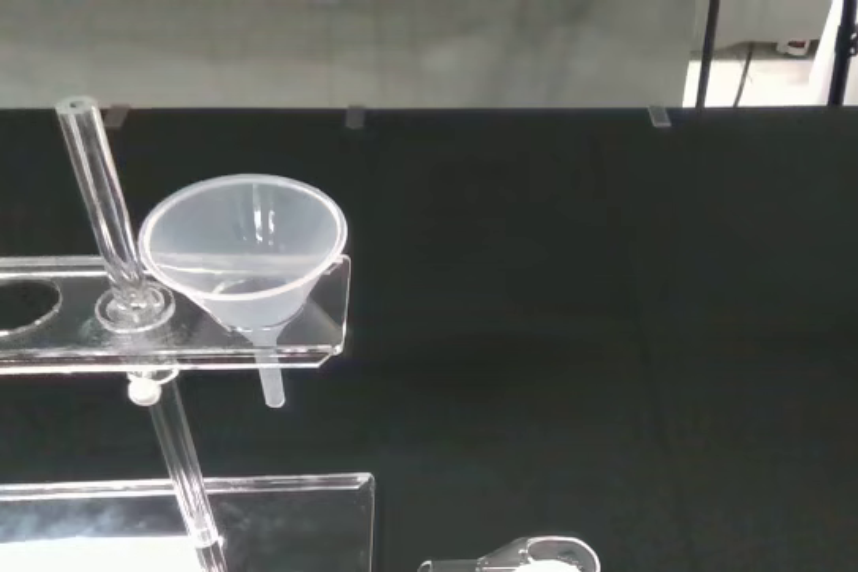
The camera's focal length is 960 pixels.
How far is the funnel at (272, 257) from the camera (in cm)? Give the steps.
Actual size ≈ 8.0 cm
Opposite edges: (210, 313), (334, 203)
Size in the image = √((334 - 210)² + (313 - 203)²) = 166 px
Depth = focal length · actual size / size in the image = 960 · 8.0 / 166 = 46.3 cm
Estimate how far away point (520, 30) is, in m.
1.37
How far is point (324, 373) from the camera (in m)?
0.70
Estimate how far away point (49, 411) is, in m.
0.66
